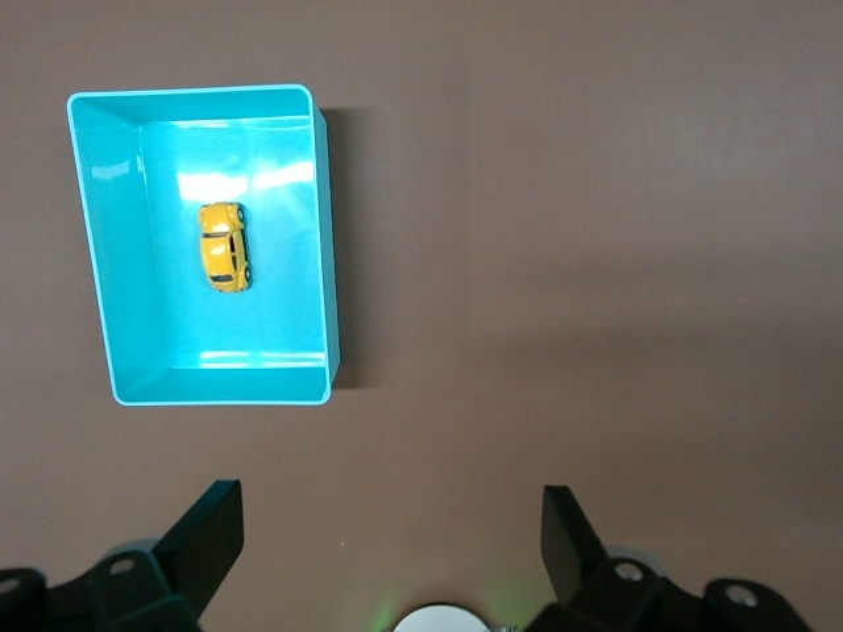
- Which side of the image centre has room free of the car, left or right?
- Right.
- Compared with the left side of the image, does the right side show more or less of the car?
- Less.
